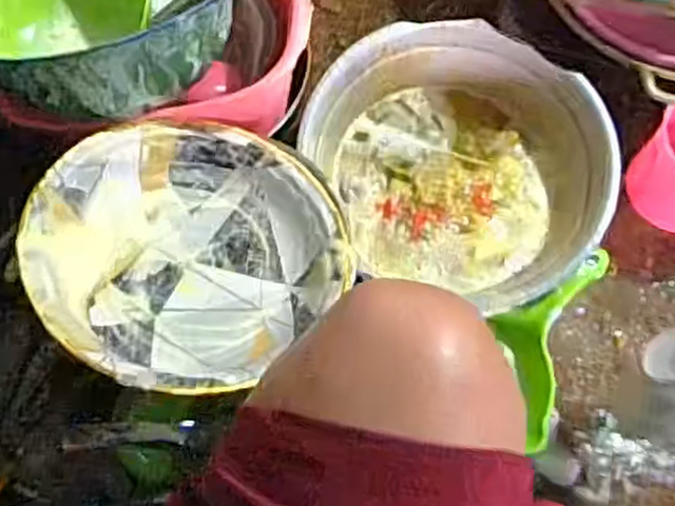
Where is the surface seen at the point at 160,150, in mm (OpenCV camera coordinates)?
(-168, -98, 725)

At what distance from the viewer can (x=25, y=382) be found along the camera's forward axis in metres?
0.76

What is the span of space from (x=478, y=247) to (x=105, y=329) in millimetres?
431

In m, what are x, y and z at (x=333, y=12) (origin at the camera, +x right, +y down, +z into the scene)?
(-0.005, -0.319, 1.015)

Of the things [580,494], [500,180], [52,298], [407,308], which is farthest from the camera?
[500,180]

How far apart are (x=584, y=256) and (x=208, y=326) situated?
39.1 cm

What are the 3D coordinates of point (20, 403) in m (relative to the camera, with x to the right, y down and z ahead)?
(-0.315, 0.150, 0.750)

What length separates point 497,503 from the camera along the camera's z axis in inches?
16.10

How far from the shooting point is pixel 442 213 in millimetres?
880

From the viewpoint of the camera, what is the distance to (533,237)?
875 millimetres

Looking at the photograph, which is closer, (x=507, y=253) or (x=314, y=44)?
(x=507, y=253)

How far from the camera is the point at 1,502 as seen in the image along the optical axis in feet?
2.30

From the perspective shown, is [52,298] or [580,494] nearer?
[52,298]

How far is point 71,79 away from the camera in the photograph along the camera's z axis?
650 mm

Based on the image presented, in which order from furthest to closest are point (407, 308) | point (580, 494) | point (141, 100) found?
1. point (580, 494)
2. point (141, 100)
3. point (407, 308)

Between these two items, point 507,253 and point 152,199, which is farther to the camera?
point 507,253

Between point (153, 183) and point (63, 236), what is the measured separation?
0.10 m

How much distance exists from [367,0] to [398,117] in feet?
0.69

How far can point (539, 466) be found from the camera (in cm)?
82.1

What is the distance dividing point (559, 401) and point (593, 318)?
0.365ft

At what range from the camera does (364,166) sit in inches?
35.14

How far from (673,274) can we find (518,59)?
1.036ft

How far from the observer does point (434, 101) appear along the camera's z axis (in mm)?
944
